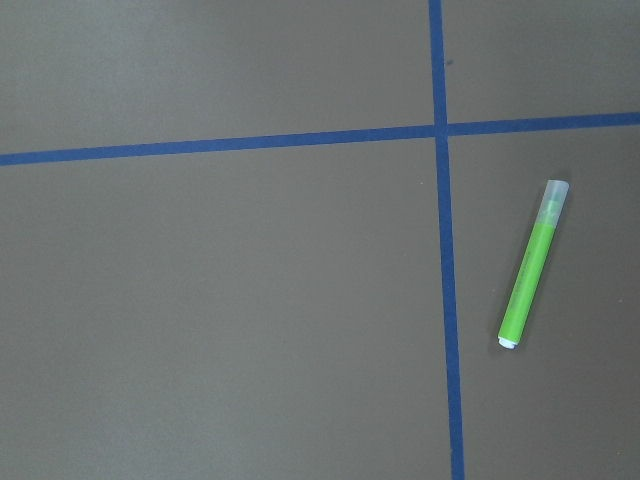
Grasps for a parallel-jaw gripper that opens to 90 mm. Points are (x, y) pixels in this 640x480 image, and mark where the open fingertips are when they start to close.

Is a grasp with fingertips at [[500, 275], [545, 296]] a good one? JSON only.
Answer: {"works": true}

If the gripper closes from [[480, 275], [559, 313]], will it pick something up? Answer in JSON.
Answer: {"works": true}

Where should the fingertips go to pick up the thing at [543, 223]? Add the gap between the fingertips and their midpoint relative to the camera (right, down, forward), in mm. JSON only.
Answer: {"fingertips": [[506, 256], [553, 271]], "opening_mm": 38, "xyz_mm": [164, 17, 364]}

